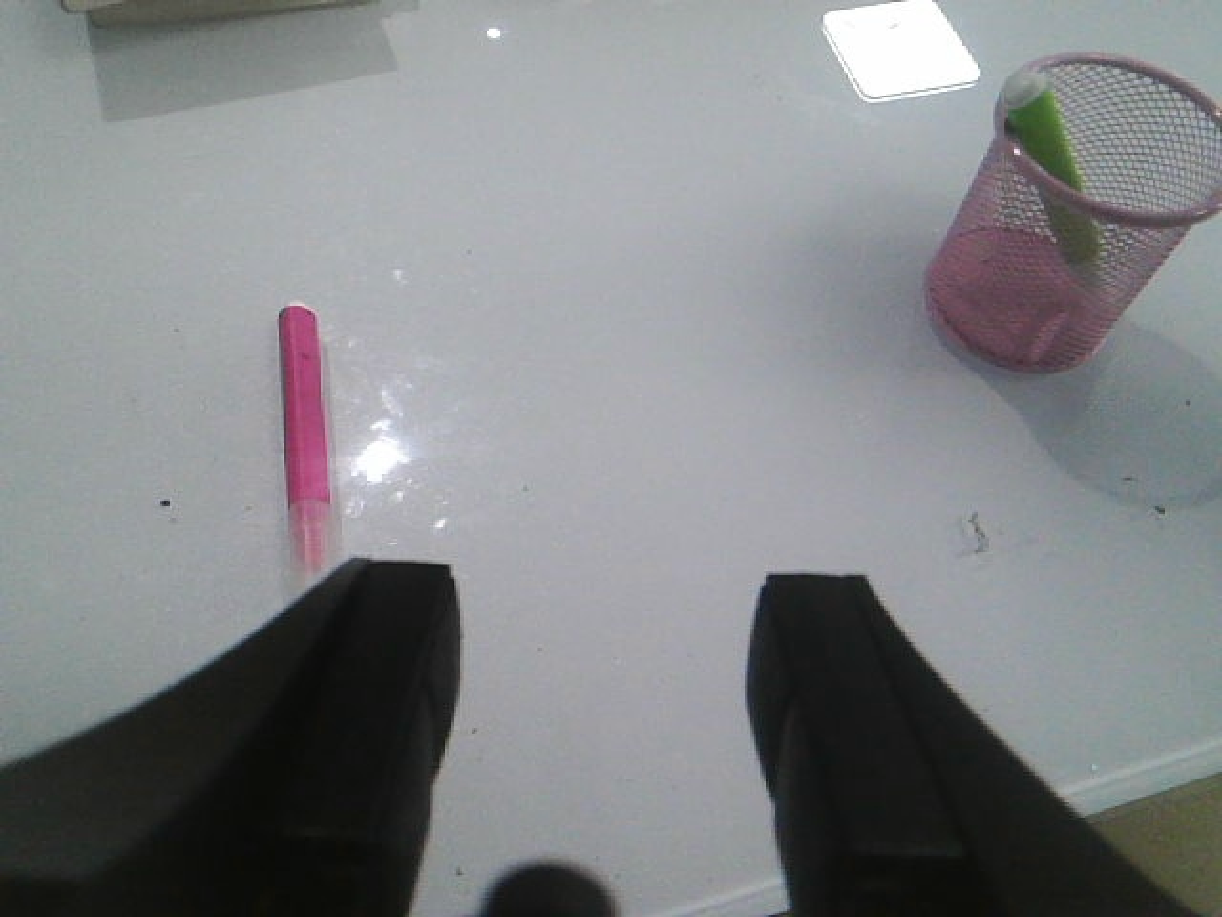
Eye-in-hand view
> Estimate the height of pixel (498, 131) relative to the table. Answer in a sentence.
Its height is 0.000 m.
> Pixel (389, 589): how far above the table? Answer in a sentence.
It's 0.227 m up.
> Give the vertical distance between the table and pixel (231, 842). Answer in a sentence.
It's 0.248 m up.
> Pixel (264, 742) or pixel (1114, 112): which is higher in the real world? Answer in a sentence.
It's pixel (264, 742).
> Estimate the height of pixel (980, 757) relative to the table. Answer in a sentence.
It's 0.244 m up.
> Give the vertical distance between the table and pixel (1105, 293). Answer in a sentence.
Its height is 0.036 m.
